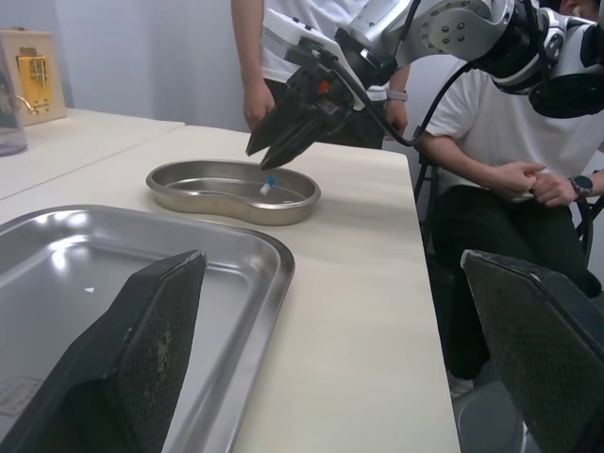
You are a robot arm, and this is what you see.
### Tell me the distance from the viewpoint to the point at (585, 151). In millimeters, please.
924

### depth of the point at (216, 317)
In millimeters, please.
225

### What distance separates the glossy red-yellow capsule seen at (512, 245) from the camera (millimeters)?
Not in this picture.

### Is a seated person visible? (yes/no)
Yes.

